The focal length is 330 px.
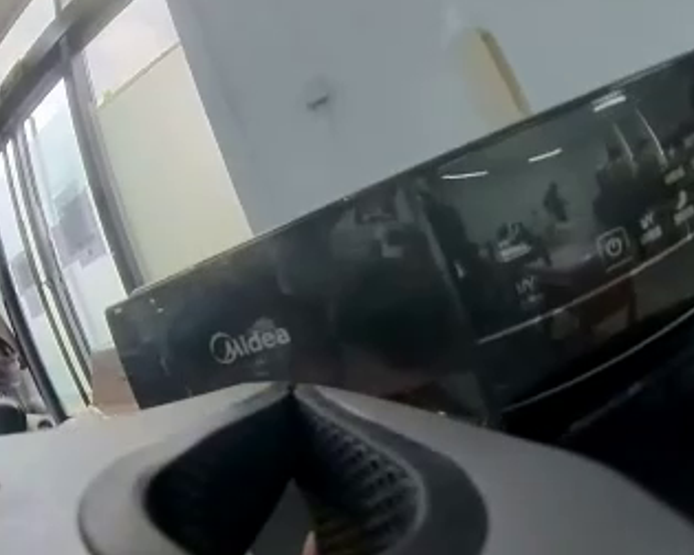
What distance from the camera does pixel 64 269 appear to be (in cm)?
168.2

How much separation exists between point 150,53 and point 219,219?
97.7cm

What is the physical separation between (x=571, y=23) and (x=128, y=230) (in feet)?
6.804

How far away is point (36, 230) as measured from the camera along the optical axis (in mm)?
1638

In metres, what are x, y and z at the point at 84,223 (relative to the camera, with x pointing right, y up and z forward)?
(-1.521, 0.273, 1.553)

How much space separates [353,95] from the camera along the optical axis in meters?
0.882

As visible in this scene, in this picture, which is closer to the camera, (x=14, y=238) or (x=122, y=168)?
(x=122, y=168)

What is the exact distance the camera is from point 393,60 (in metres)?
0.834

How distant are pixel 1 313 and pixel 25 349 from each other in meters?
0.337

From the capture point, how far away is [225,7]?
33.72 inches

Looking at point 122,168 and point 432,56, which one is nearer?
point 432,56

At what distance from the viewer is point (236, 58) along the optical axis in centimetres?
90.4

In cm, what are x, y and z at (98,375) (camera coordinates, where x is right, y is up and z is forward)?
(-102.5, -45.4, 116.2)

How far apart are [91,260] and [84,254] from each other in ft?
0.232

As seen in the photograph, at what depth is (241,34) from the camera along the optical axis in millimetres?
878

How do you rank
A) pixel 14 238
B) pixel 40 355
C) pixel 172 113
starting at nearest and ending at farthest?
pixel 172 113 → pixel 14 238 → pixel 40 355

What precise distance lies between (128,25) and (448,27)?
71.32 inches

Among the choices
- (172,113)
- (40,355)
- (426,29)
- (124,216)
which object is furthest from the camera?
(40,355)

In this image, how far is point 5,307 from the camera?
1.801m

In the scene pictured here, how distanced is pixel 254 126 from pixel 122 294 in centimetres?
131.2

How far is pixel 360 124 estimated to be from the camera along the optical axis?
2.957 feet

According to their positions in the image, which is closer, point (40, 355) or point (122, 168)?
point (122, 168)

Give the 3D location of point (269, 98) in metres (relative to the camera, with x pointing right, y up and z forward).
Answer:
(-0.234, 0.565, 0.926)
